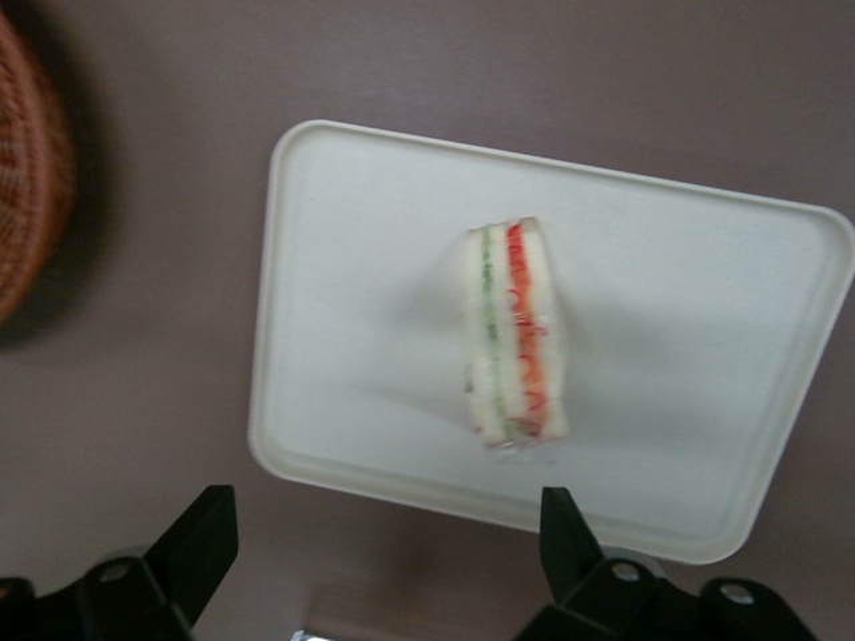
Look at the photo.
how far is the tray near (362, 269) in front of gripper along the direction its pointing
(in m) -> I'd say 0.215 meters.
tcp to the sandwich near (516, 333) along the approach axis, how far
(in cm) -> 15.5 centimeters or so.
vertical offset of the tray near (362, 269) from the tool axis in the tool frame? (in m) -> For the arm to point straight at the tray near (362, 269), its up/down shift in the gripper's frame is 0.059 meters up.
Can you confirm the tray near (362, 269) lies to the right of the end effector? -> Nope.
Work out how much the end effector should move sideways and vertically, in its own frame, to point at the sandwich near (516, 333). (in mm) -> Shift 64 millimeters to the right and 24 millimeters up.
